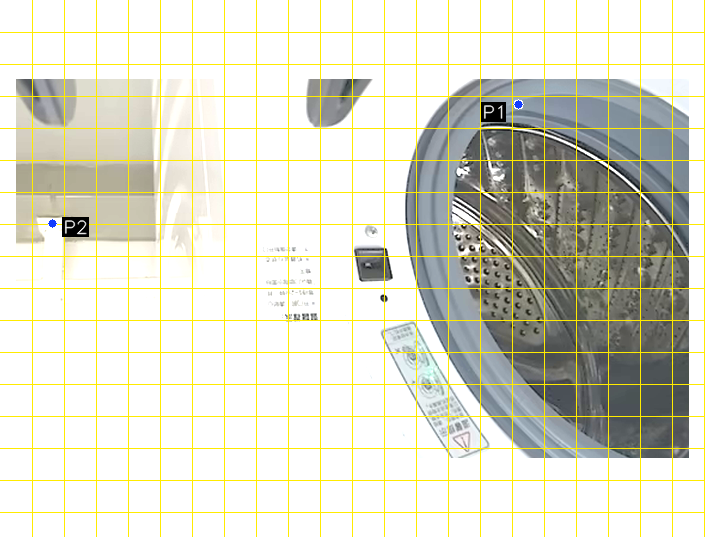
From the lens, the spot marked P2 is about 118 centimeters away.
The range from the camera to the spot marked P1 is 51 centimeters.
